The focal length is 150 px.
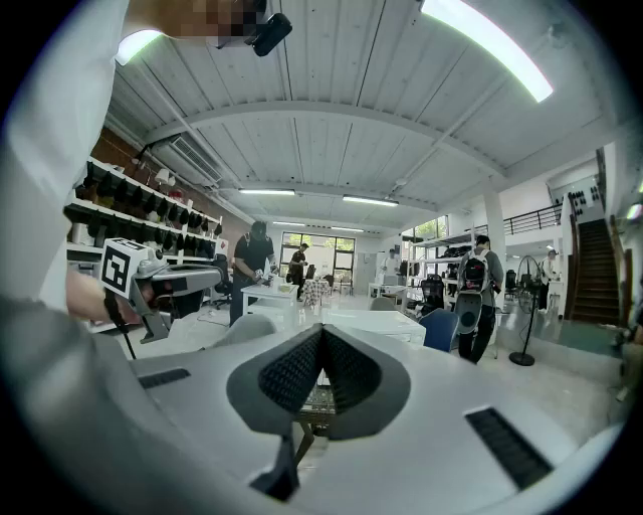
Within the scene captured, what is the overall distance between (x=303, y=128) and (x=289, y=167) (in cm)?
102.2

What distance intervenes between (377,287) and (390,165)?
267.3 cm

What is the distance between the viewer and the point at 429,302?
2.372 metres

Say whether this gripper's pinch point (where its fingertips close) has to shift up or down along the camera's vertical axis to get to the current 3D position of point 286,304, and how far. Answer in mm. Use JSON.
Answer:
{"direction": "down", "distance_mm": 587}

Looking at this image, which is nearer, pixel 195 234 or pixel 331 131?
pixel 331 131

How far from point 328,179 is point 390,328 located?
301.7 centimetres

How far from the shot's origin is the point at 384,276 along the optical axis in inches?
142.90

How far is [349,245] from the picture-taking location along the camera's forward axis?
5.101 meters

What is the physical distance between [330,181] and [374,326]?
3.056 metres

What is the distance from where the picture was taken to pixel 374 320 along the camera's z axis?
0.617 meters

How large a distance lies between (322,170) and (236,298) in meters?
2.535

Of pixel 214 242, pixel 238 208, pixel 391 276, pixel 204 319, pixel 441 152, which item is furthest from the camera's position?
pixel 238 208

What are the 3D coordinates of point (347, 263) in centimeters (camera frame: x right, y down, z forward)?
(73.4, 37.9, 505.0)

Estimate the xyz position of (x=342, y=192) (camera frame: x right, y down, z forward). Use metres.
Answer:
(0.369, -1.299, 3.199)

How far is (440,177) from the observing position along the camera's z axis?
2.222 m

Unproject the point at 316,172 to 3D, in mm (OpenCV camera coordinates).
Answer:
(-161, -1530, 2737)

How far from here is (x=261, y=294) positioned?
158.1 centimetres

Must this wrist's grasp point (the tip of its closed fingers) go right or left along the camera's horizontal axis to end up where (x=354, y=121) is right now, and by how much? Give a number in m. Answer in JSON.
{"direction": "right", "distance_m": 0.323}

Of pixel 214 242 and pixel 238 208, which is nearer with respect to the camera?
pixel 214 242

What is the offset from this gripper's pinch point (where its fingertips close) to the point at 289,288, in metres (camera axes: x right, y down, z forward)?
(-0.441, 0.408, 1.755)

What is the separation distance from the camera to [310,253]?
502.5 cm

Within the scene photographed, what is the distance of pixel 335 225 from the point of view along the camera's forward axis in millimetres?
4969

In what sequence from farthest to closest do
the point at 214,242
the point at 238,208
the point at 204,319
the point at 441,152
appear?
the point at 238,208, the point at 214,242, the point at 204,319, the point at 441,152

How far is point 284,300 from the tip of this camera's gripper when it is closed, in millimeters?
1635

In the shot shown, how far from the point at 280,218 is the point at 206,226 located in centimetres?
260.6

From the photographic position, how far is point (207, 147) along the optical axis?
5.955ft

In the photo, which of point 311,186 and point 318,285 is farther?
point 318,285
